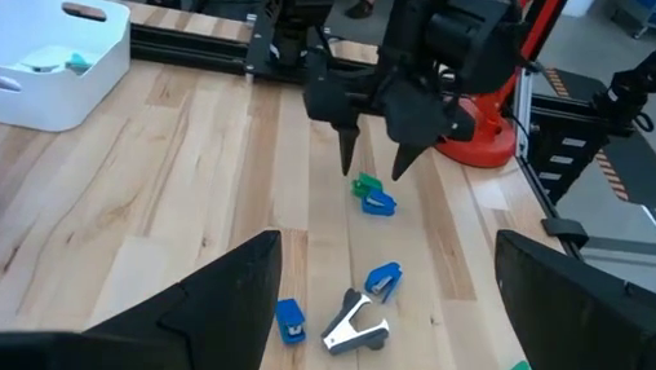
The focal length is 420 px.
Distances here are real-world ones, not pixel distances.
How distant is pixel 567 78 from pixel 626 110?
265.6 centimetres

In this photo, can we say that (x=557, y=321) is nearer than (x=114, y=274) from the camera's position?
Yes

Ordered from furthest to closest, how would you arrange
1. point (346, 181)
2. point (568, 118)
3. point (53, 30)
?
point (568, 118) → point (53, 30) → point (346, 181)

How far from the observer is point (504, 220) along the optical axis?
20.55 inches

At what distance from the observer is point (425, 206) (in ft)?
1.69

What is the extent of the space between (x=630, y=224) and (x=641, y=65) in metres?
1.64

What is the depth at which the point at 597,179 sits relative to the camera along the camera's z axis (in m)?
2.18

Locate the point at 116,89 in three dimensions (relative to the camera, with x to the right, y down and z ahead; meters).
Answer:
(-0.280, -0.127, 0.567)

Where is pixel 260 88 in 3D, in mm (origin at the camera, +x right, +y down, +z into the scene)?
(-101, -145, 634)

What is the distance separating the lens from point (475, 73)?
340mm

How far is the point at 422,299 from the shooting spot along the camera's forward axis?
0.41 meters

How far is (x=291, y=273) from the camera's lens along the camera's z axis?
1.350 feet

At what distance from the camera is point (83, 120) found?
508 mm

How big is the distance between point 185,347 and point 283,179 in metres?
0.45

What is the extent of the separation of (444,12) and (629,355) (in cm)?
35.0

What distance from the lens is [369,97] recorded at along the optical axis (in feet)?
1.43

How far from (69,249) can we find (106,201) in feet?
0.20

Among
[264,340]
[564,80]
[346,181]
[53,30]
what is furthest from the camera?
[564,80]

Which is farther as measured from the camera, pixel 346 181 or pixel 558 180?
pixel 558 180

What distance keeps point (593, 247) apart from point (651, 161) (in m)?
1.13

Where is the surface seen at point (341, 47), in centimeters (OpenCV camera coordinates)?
(2.6, -26.0, 78.4)

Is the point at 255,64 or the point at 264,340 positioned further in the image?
the point at 255,64

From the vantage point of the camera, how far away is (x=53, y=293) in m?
0.36
